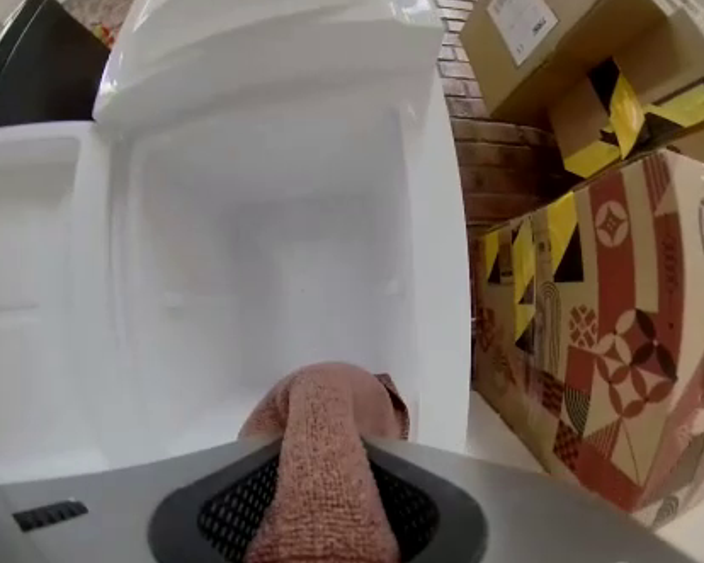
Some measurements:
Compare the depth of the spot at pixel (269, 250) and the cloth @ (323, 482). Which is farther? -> spot at pixel (269, 250)
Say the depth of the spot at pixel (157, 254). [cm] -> 19.8
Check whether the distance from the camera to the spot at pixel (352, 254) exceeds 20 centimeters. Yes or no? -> yes
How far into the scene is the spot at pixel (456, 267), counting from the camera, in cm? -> 17.2
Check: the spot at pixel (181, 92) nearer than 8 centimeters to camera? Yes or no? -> no
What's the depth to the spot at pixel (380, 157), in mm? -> 258
